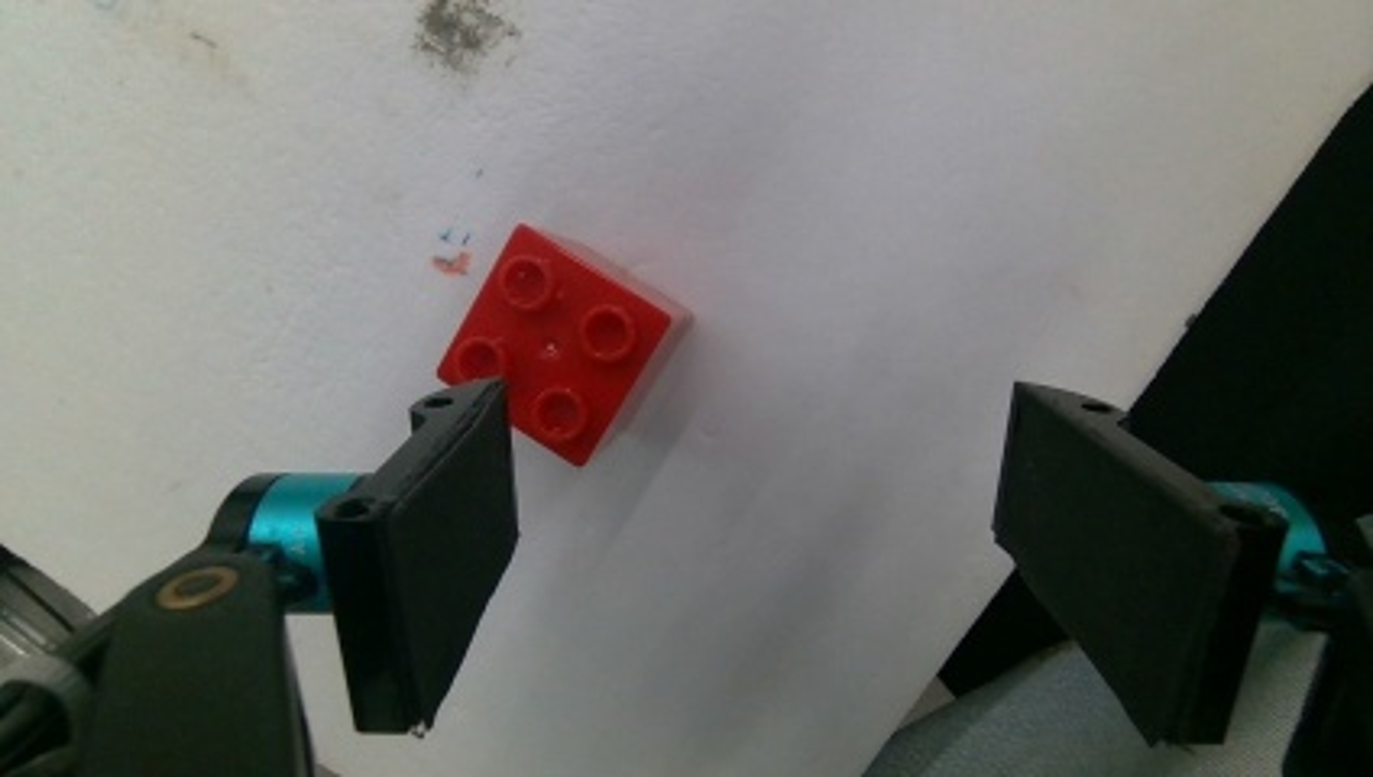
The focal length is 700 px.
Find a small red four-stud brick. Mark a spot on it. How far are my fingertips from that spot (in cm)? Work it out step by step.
Where the fingertips would meet: at (750, 428), depth ≈ 11.2 cm
Small red four-stud brick: at (558, 344), depth ≈ 11.9 cm
Ahead = object depth - fingertip depth = 11.9 - 11.2 = 0.7 cm
Right of the fingertips ≈ -3.2 cm
Down from the fingertips ≈ -1.4 cm
Straight-line distance = sqrt(ahead^2 + right^2 + down^2) = sqrt(0.7^2 + (-3.2)^2 + (-1.4)^2) = 3.6 cm
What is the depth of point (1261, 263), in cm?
14.4
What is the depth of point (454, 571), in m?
0.08
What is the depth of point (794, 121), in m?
0.15
